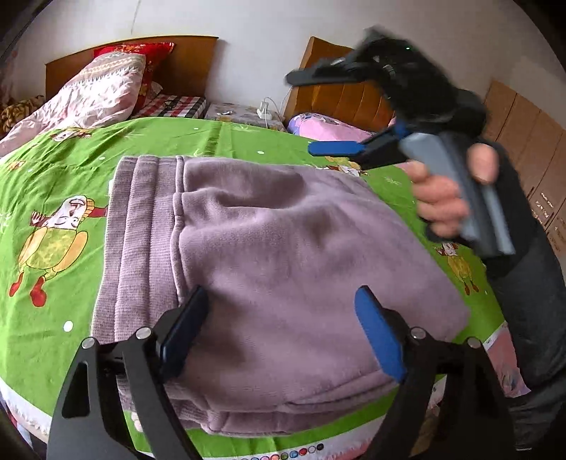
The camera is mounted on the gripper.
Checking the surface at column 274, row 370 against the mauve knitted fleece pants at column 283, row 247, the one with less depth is the surface at column 274, row 370.
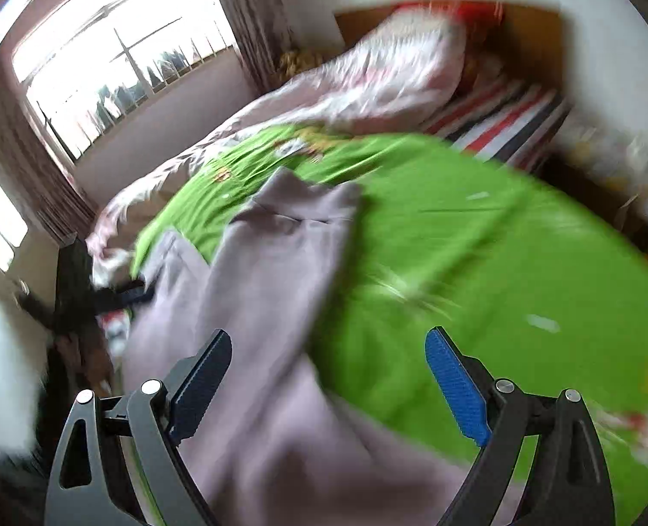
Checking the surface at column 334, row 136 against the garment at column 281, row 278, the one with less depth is the garment at column 281, row 278.
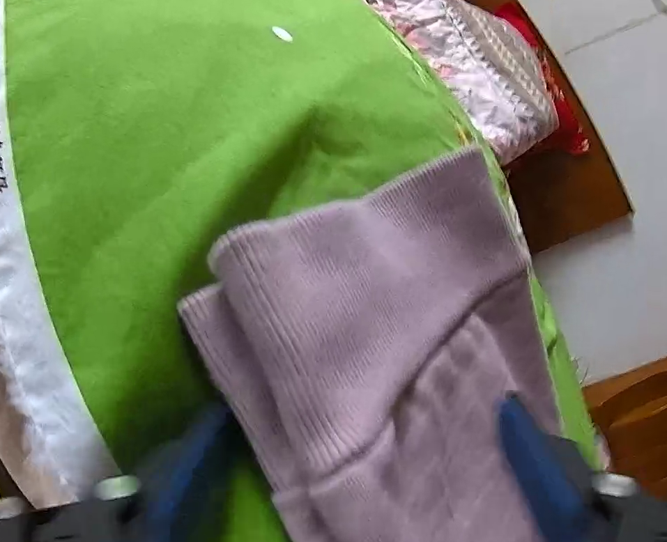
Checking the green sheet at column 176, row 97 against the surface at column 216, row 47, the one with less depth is the green sheet at column 176, row 97.
